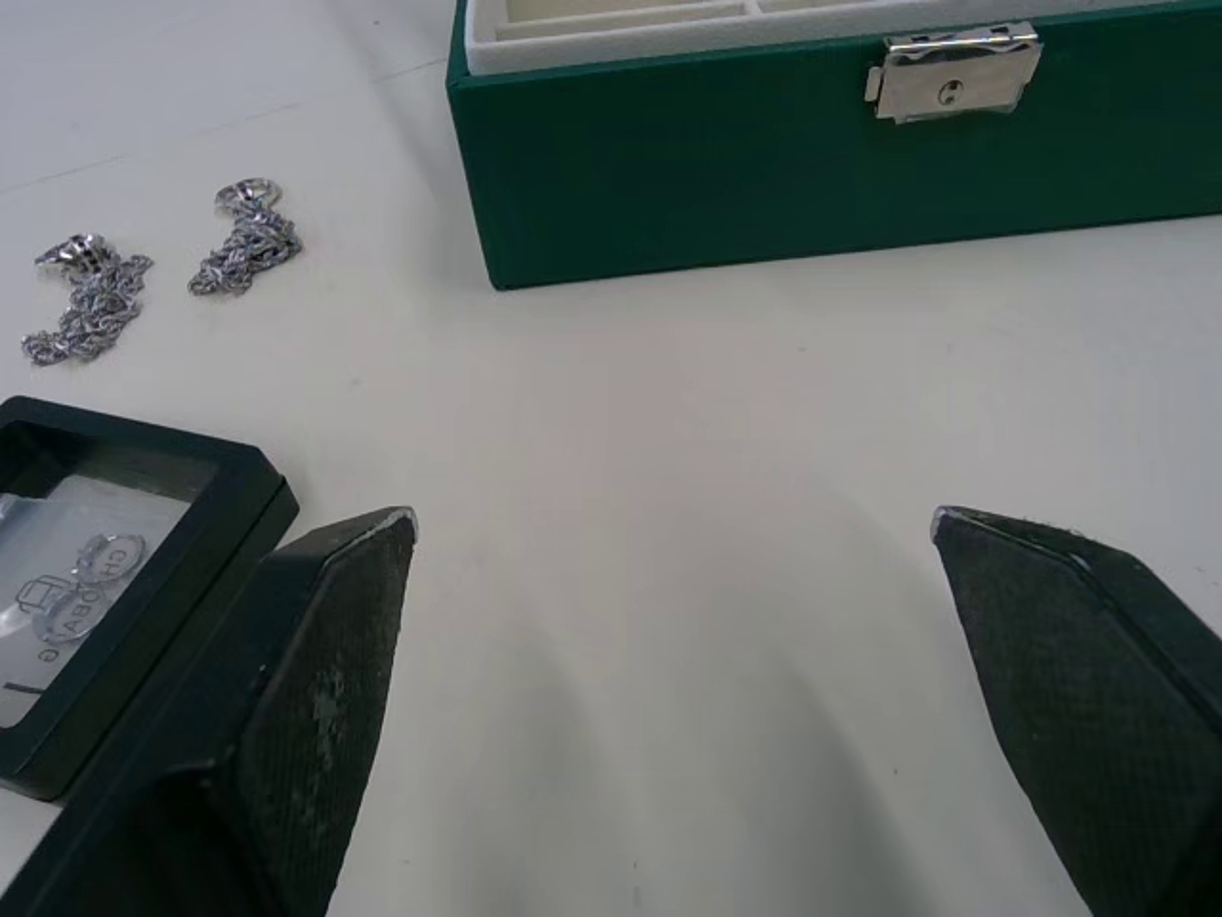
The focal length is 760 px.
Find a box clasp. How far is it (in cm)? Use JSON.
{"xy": [944, 75], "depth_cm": 16.6}
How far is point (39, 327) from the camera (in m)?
0.222
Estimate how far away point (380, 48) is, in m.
0.315
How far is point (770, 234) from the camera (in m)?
0.198
